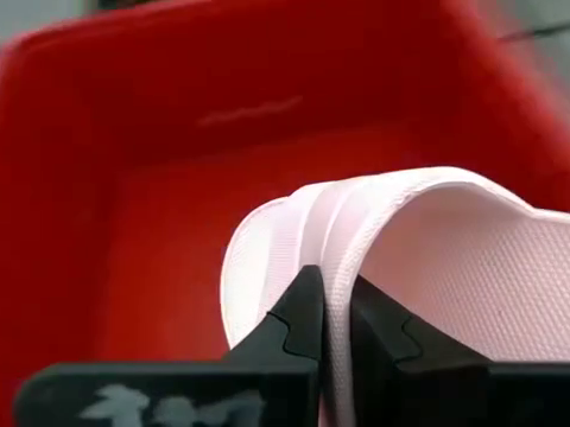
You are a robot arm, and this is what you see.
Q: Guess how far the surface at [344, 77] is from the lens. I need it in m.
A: 0.440 metres
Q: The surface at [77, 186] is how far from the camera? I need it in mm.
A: 416 millimetres
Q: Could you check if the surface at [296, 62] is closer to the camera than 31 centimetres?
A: no
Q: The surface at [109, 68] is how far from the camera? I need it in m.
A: 0.404 metres
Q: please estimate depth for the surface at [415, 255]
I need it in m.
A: 0.133 metres
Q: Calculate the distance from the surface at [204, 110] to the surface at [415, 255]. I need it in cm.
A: 38.1 centimetres
